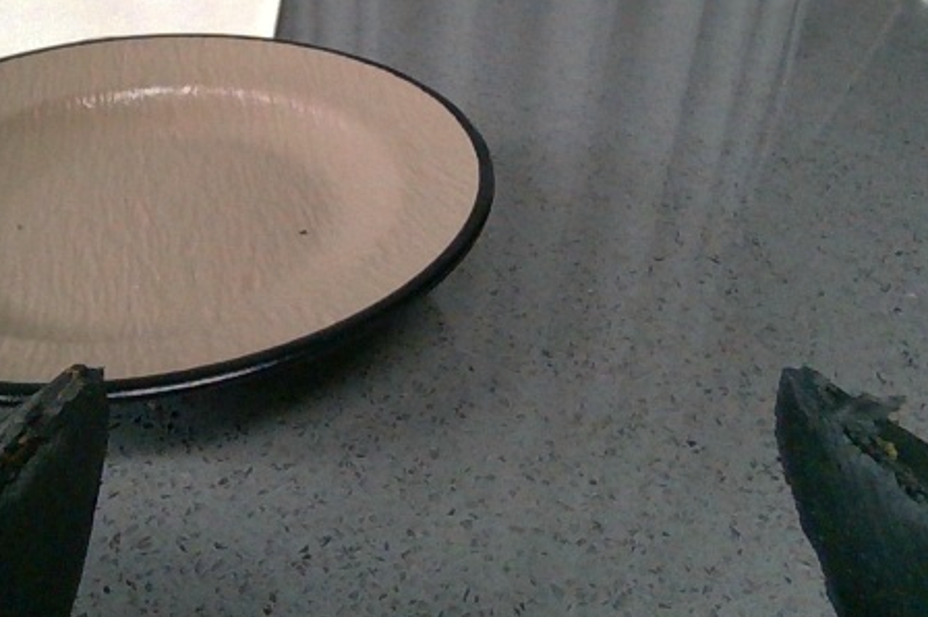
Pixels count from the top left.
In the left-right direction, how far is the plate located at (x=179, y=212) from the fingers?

left: 0.071 m

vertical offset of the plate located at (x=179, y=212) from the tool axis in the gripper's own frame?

down: 0.078 m

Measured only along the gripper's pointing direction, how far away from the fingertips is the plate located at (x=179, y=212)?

0.176 m

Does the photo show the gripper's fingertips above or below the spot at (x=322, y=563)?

above

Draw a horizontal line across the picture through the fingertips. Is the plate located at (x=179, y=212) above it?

yes

